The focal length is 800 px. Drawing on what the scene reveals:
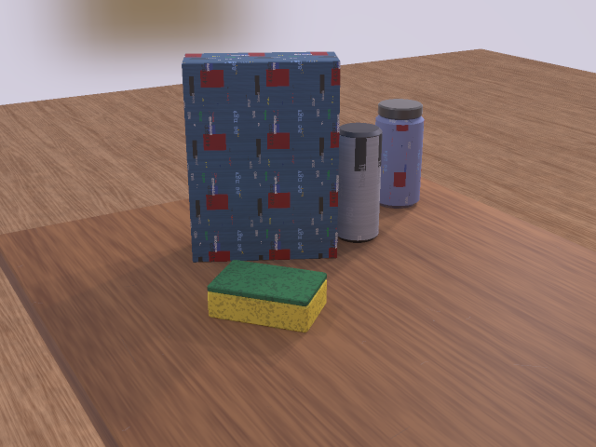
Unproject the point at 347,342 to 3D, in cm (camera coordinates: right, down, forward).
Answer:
(4.6, 10.9, 73.4)

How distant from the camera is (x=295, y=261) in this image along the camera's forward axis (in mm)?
900

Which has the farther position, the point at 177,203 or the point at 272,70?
the point at 177,203

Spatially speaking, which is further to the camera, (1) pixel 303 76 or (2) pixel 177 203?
(2) pixel 177 203

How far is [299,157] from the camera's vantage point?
0.859 m

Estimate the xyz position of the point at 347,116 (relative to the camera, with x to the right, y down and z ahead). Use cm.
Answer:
(29.7, -63.6, 478.2)

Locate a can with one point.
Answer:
(358,182)

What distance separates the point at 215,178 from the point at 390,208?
0.942 ft

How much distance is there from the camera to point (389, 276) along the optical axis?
34.00 inches

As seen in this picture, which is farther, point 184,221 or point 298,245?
point 184,221

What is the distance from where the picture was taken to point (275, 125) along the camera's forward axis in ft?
2.769

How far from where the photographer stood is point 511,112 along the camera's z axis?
4.880 m

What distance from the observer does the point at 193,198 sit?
868mm

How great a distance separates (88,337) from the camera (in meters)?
0.743

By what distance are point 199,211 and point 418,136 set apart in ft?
1.030

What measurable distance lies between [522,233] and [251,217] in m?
0.337

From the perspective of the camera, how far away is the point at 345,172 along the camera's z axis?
36.08 inches

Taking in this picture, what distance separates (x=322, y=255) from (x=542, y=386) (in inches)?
12.27

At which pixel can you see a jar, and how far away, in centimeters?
(400, 152), 101.8 centimeters
